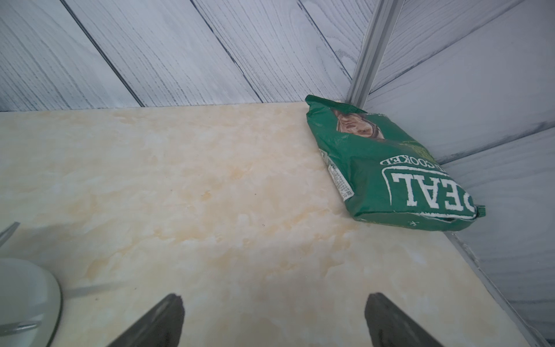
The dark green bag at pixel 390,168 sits 20.5 centimeters from the camera.
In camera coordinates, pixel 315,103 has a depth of 30.8 centimeters.
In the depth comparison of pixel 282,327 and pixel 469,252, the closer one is pixel 282,327.
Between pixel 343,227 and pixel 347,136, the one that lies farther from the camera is pixel 347,136.
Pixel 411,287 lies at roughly 17.4 centimeters from the camera.
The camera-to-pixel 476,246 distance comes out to 21.3 centimeters.
